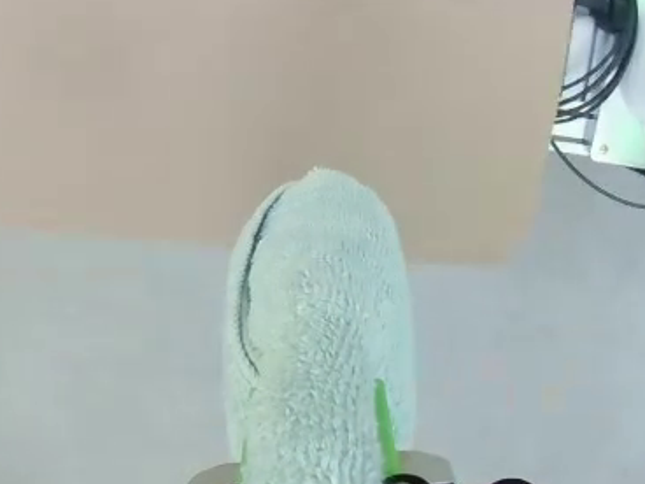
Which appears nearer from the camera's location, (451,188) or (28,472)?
(451,188)

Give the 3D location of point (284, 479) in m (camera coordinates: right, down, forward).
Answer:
(-0.006, 0.040, 0.101)

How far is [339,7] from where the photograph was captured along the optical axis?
465 mm

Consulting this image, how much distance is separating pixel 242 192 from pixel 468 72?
0.212m

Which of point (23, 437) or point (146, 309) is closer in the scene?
point (146, 309)

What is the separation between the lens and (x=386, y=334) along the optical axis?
15.7 centimetres

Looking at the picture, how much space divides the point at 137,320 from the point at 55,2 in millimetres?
1240

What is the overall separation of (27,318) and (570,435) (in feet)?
5.316

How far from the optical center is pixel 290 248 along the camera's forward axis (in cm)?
16.5

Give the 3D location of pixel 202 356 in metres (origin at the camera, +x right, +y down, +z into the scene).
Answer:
(-0.315, 0.305, 1.645)

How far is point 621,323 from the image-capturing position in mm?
1583

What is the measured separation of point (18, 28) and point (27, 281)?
1.246 metres

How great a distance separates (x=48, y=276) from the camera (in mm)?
1543

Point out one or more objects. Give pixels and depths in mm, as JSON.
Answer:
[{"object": "teal towel", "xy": [316, 346], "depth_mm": 134}, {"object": "worktop", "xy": [132, 48], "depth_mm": 475}]

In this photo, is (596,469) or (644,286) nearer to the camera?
(644,286)

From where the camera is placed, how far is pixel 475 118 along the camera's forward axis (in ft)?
1.659

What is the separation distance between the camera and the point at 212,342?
1.620 metres

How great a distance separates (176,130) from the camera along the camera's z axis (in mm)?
507
